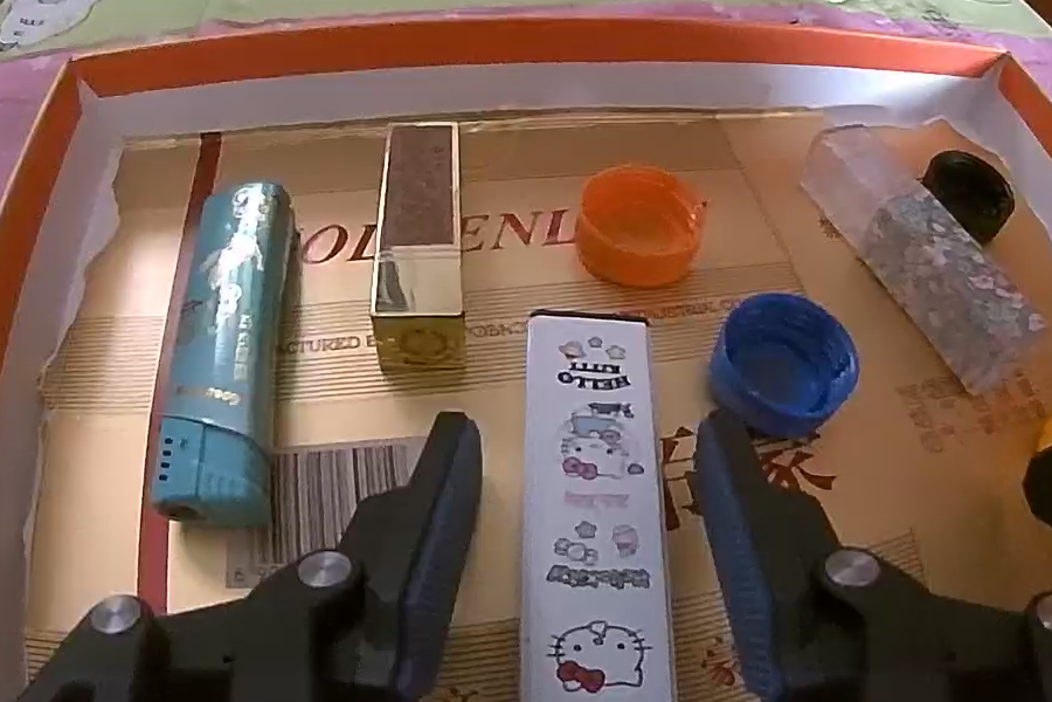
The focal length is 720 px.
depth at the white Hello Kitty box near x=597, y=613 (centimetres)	10
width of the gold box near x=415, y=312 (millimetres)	16
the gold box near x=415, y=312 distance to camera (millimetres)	130
